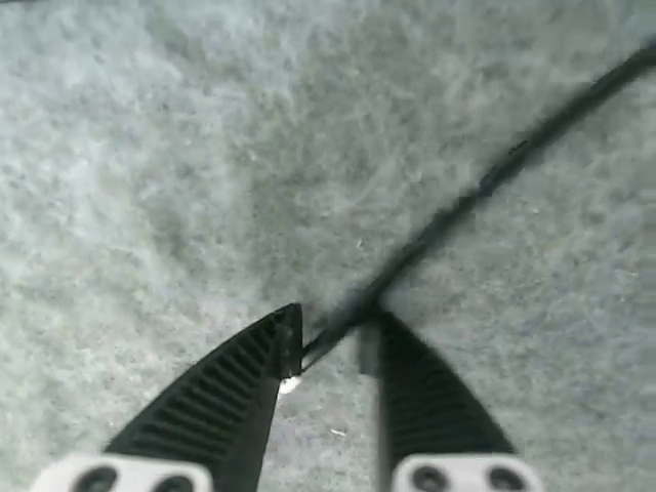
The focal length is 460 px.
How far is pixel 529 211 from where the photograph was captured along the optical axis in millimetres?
109

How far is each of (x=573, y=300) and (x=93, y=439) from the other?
14.3 centimetres

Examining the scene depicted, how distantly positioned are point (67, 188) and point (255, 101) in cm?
5.2

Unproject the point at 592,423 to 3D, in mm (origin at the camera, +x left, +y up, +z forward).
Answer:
(-71, -49, 129)

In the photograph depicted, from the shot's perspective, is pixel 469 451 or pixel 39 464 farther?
pixel 39 464

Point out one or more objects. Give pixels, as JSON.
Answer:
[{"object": "thin black cable", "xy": [482, 185]}]

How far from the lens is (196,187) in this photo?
0.365 feet

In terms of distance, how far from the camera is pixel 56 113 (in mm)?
107

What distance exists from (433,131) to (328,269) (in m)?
0.042

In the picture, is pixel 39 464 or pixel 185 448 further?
pixel 39 464

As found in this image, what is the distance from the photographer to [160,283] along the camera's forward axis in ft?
0.397

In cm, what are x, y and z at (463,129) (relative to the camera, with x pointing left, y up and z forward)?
(-2.8, 2.6, 10.3)

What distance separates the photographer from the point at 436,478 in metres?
0.074

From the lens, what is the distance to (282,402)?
0.133m

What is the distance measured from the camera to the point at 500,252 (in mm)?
113

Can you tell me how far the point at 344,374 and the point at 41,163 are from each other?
0.306 feet

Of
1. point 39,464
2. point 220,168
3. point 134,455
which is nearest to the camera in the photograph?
point 134,455

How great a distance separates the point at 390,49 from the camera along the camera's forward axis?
98 millimetres
